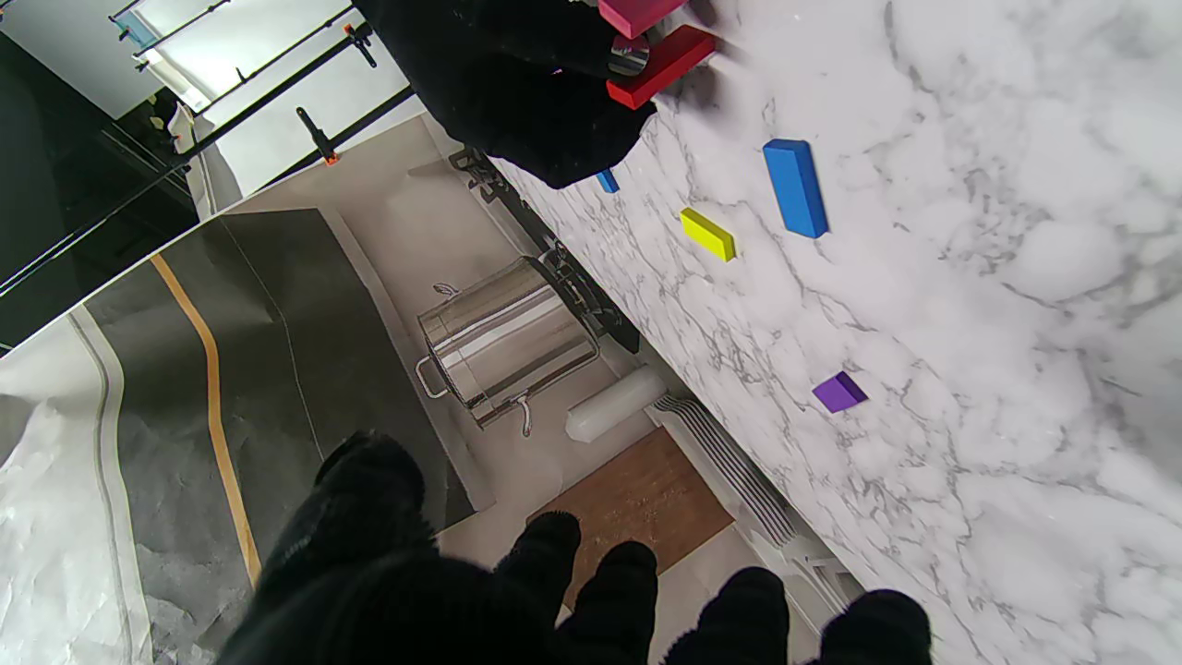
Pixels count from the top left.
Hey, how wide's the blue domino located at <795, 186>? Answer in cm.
1.9 cm wide.
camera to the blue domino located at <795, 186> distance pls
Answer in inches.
8.4 in or so.
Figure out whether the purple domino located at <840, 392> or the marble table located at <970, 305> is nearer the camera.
I'd say the marble table.
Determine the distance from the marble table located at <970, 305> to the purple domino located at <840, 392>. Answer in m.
Just about 0.131 m.
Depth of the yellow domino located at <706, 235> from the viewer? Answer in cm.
Approximately 32.1 cm.
